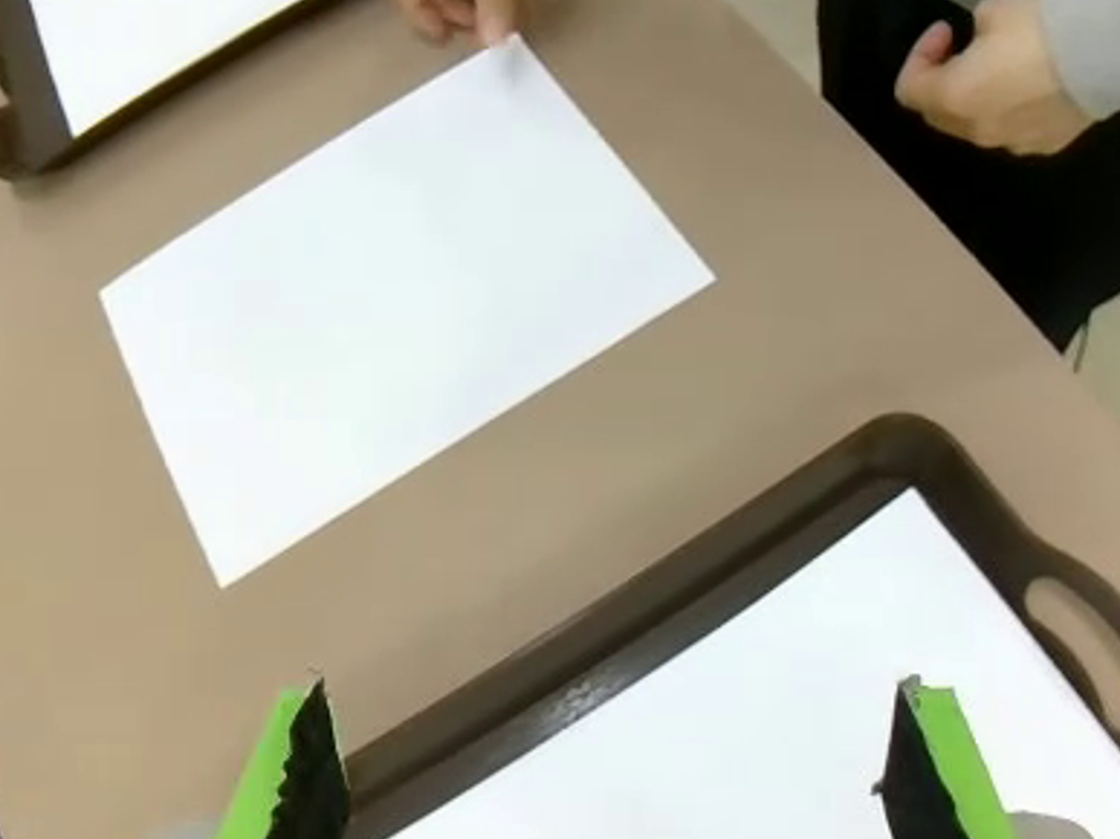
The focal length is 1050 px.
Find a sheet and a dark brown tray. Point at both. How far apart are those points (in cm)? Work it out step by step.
Sheet: at (467, 244), depth ≈ 55.3 cm
Dark brown tray: at (30, 140), depth ≈ 62.4 cm
Difference in the image plane ≈ 33.5 cm
Depth difference = 62.4 − 55.3 = 7.1 cm
Straight-line distance = √(difference in the image plane² + depth difference²) = √(33.5² + 7.1²) = 34.2 cm
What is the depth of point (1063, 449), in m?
0.475
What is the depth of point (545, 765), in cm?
44.0
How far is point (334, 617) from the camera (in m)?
0.483
